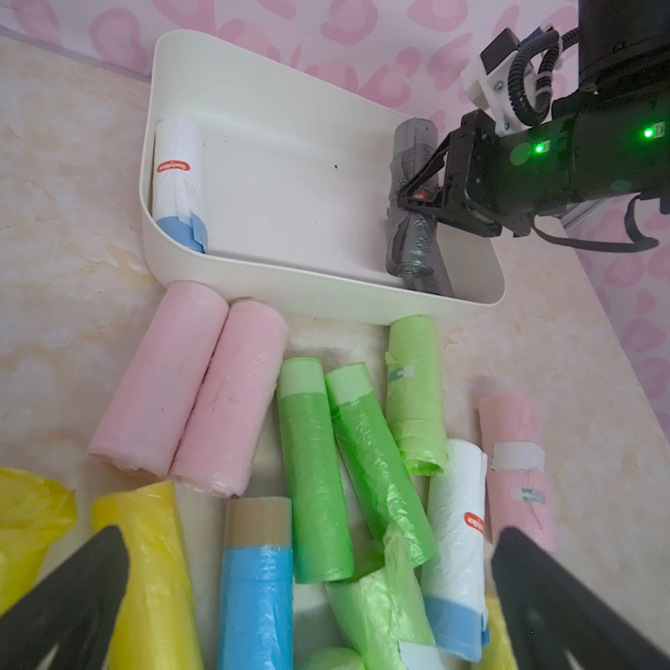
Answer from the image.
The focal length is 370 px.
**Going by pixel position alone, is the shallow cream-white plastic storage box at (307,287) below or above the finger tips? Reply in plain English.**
In the shot, the shallow cream-white plastic storage box at (307,287) is above the finger tips.

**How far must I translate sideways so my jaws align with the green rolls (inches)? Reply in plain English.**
2.0 in right.

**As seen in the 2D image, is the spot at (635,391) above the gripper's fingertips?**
Yes.

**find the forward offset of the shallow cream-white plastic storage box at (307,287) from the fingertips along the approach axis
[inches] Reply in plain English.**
About 8.9 in.

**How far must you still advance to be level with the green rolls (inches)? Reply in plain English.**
5.9 in more.

